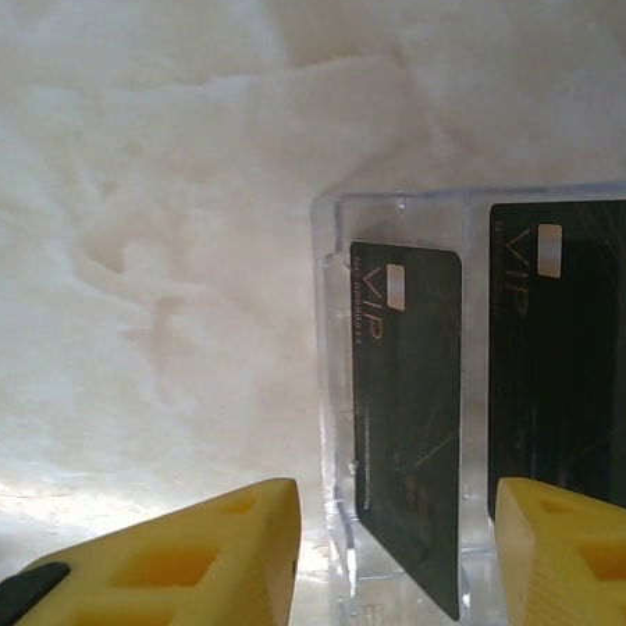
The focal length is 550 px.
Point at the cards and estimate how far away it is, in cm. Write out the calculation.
Position in the image: (409, 418)
Opposite edges: (405, 246), (405, 571)
Size in the image = 571 - 246 = 325 px
Physical size ~ 8.5 cm
Distance = focal length * physical size / size in the image = 550 * 8.5 / 325 = 14.4 cm
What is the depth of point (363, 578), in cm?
17.6
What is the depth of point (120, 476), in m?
0.160
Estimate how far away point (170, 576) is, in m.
0.073
